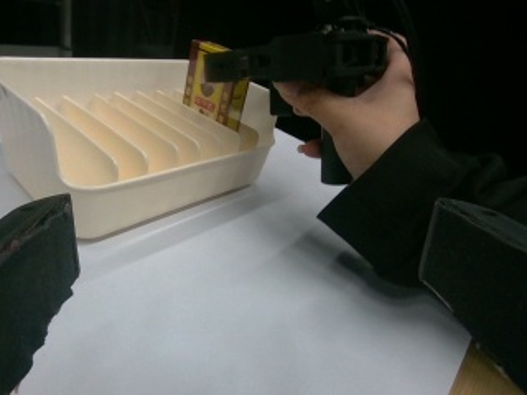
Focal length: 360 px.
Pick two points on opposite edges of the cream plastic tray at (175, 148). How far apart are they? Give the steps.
Real size ~ 22.5 cm
Opposite edges: (4, 148), (269, 148)
Size in the image = 269 - 4 = 265 px
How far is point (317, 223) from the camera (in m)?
0.34
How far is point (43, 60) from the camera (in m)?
0.29
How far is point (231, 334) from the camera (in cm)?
21.4
